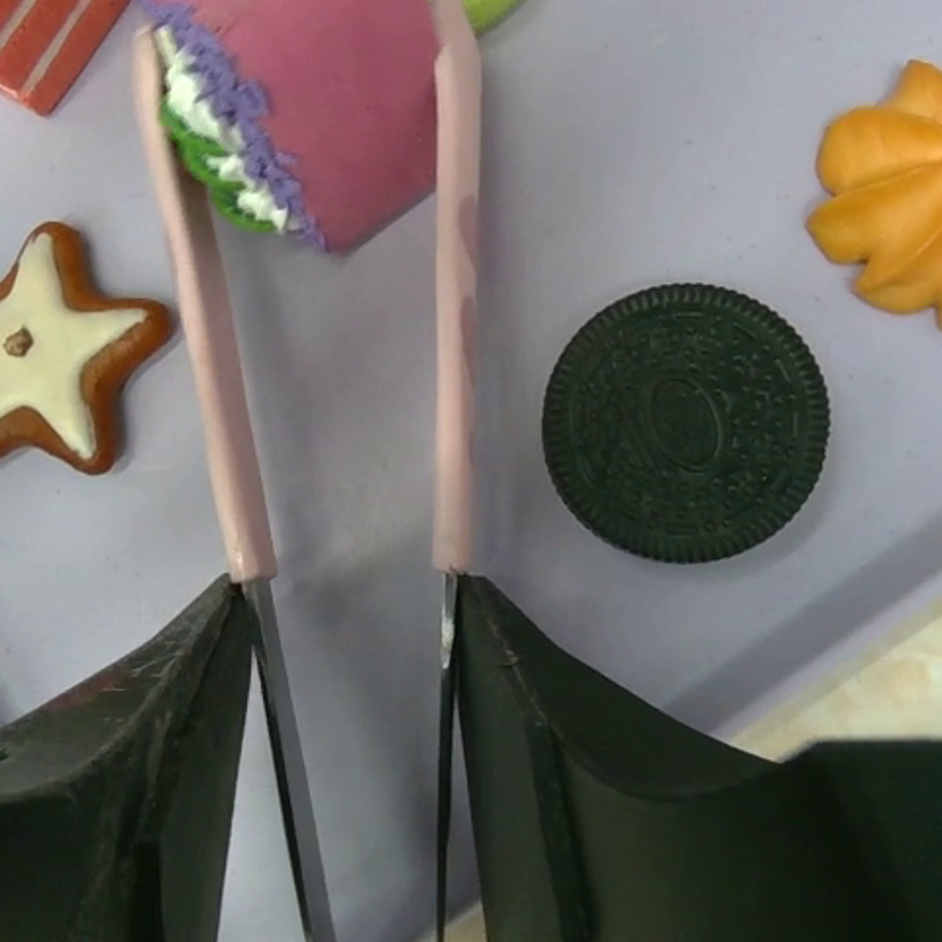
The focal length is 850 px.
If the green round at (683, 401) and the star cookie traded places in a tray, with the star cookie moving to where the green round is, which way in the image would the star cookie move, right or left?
right
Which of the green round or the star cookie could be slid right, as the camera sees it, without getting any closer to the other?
the green round
